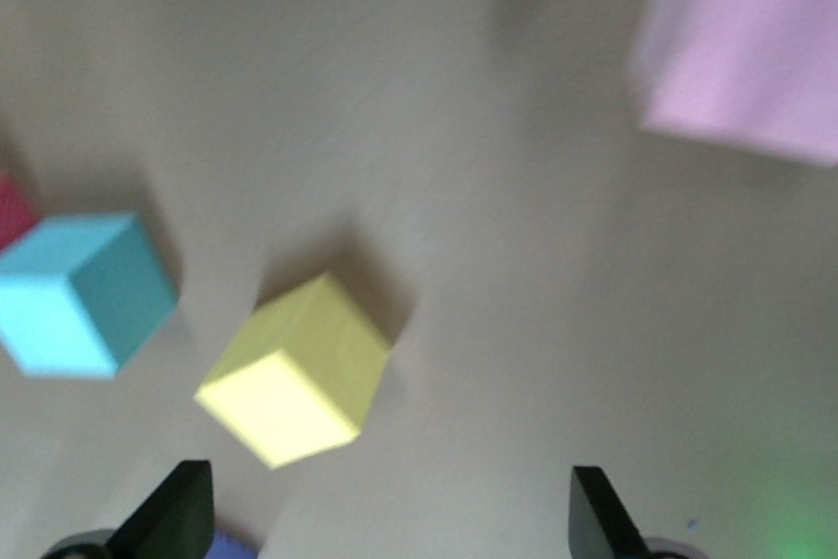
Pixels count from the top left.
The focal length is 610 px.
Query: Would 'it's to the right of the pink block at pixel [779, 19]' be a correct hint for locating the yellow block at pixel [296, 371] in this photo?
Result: no
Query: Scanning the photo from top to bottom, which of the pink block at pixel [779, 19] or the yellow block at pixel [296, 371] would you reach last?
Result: the yellow block
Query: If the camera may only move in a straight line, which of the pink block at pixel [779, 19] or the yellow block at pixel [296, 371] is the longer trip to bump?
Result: the yellow block
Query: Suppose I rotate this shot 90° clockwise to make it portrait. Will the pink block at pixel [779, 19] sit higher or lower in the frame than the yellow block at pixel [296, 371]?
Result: lower
